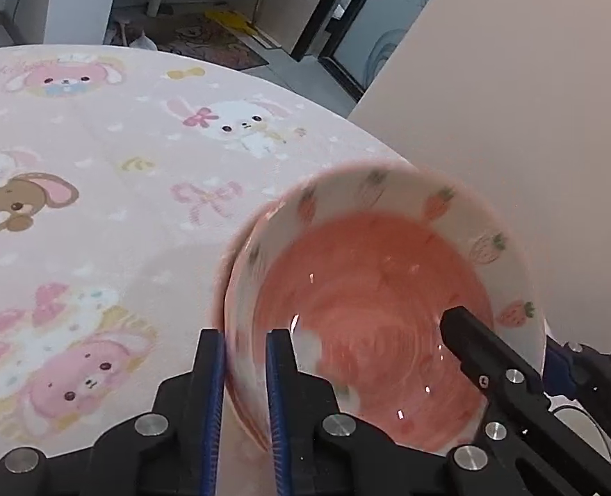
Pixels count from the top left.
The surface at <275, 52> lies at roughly 195.2cm from the camera.
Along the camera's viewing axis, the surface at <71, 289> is 17.6cm out.
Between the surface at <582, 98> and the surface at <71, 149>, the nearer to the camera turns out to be the surface at <71, 149>.
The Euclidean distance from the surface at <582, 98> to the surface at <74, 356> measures 48.7cm.
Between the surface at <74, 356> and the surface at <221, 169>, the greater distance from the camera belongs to the surface at <221, 169>.
